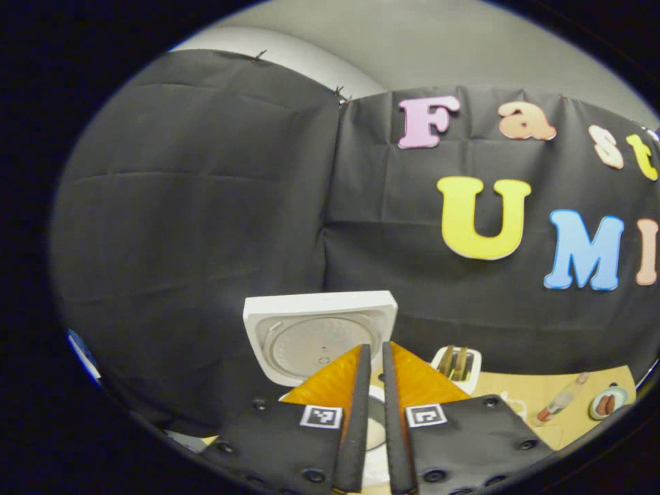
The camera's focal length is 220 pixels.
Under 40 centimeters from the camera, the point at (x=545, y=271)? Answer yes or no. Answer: No.
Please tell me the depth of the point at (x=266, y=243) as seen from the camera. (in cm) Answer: 83.4 centimeters.
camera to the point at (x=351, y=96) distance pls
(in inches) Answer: 40.9 inches.
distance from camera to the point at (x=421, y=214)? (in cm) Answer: 77.1 centimeters.
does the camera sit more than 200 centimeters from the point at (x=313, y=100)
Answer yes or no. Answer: No.
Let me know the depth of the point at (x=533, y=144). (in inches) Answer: 18.3 inches.
